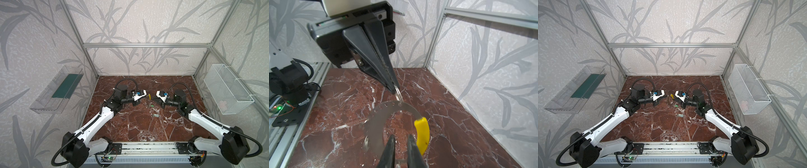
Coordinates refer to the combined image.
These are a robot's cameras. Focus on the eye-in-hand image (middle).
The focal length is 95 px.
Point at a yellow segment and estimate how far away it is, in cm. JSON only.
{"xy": [422, 133], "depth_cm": 12.2}
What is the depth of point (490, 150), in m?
0.363
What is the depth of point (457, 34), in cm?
57.6
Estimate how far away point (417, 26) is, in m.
0.664
